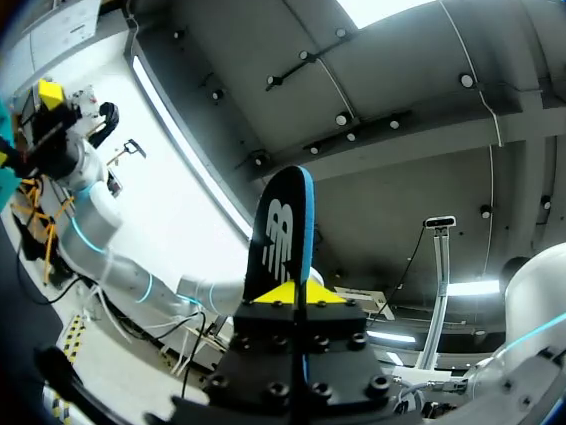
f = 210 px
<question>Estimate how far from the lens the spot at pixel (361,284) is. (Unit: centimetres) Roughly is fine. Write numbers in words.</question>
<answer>three hundred ninety centimetres</answer>
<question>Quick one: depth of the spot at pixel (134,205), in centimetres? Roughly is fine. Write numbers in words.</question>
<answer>two hundred thirty-five centimetres</answer>
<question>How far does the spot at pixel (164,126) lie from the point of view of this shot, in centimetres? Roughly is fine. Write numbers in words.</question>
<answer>two hundred seventy-three centimetres</answer>
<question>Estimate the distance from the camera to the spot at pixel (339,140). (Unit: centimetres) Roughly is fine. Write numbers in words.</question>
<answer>two hundred twenty centimetres</answer>
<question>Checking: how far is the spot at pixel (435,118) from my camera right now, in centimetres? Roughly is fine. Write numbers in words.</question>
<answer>one hundred forty centimetres</answer>
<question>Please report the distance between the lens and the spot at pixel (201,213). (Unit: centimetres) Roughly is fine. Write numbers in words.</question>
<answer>three hundred eight centimetres</answer>
